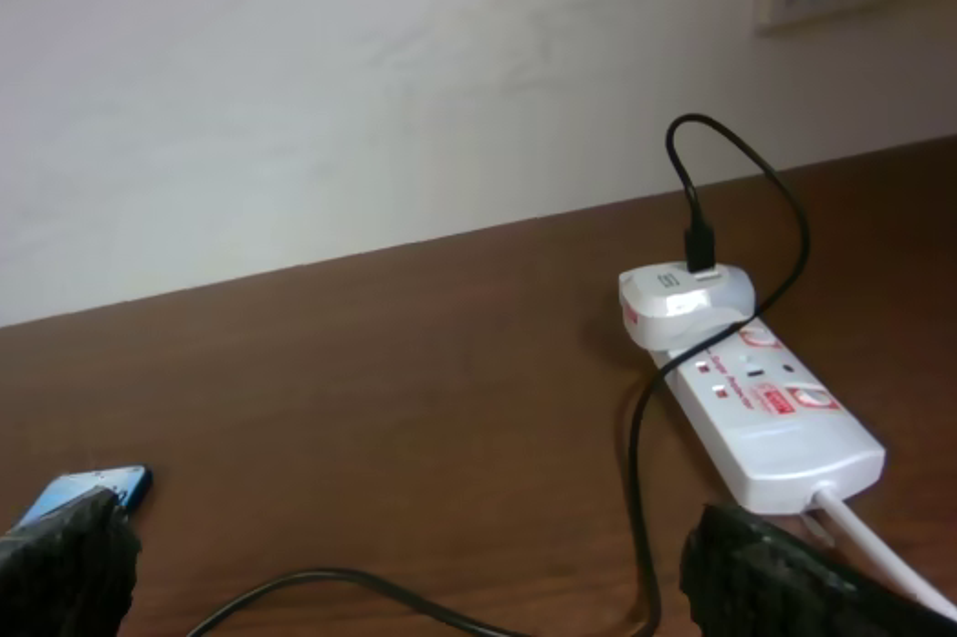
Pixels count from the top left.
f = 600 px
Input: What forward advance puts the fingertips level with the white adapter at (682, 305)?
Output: 23.6 cm.
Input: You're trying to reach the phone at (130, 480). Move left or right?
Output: Left.
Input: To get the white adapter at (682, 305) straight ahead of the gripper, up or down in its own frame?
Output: Down.
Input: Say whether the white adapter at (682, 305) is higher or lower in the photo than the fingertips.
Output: Higher.
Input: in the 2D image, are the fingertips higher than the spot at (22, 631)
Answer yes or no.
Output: Yes.
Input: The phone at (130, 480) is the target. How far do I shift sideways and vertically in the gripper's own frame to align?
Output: 18.0 cm to the left, 18.2 cm down.
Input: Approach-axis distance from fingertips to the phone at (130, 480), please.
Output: 21.9 cm.
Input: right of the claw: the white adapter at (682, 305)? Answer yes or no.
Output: Yes.
